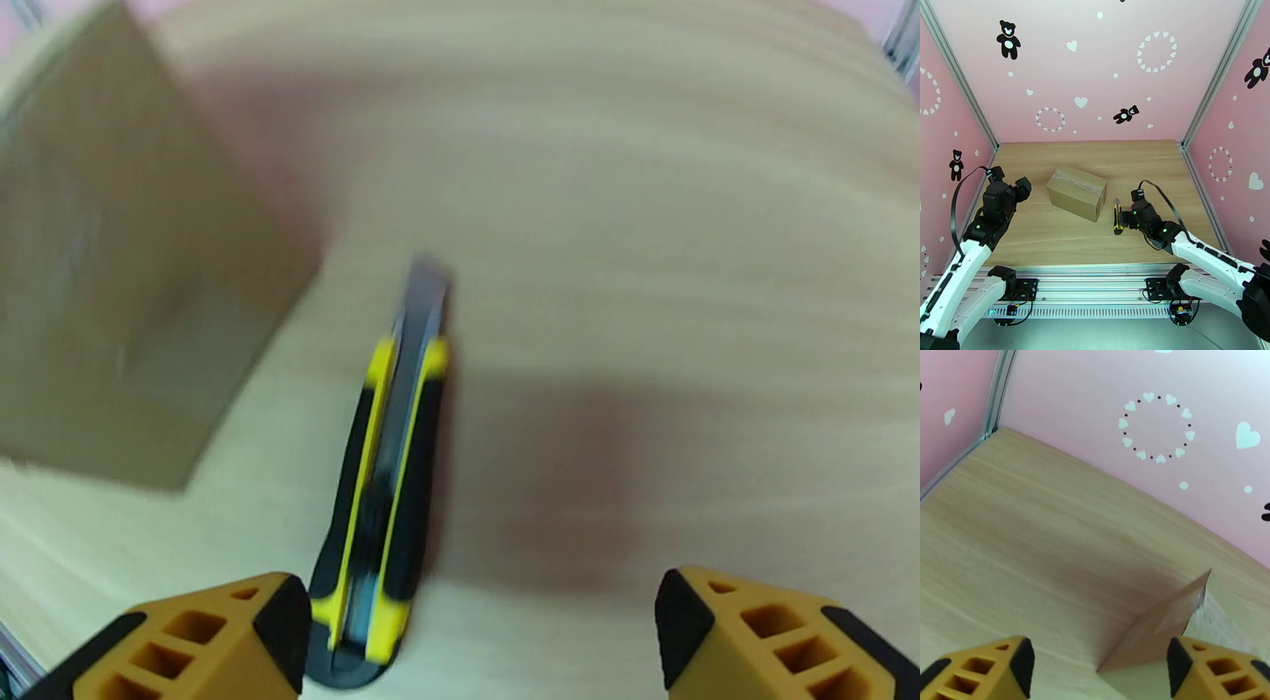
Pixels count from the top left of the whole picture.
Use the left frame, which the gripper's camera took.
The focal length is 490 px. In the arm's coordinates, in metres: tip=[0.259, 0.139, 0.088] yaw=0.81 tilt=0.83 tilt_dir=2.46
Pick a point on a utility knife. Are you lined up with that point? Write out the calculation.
Utility knife: at (385, 495)
Where the gripper would land if lowered straight down: (501, 568)
Offset right in the image ≈ -0.041 m
Offset up in the image ≈ 0.027 m
Image right, in the arm's axes = (cos(yaw), sin(yaw)) = (cos(0.81), sin(0.81)) = (0.689, 0.724)
Image up, in the arm's axes = (-sin(yaw), cos(yaw)) = (-0.724, 0.689)
Move = offset right · image right + offset up · image up = -0.041 · (0.689, 0.724) + 0.027 · (-0.724, 0.689) = (-0.048, -0.011) m
New position = tip + move = (0.259, 0.139) + (-0.048, -0.011) = (0.211, 0.128) m
Distance to move = √((-0.048)² + (-0.011)²) = 0.049 m
Lined up (within 0.02 m)? 0.049 ≥ 0.02, so no
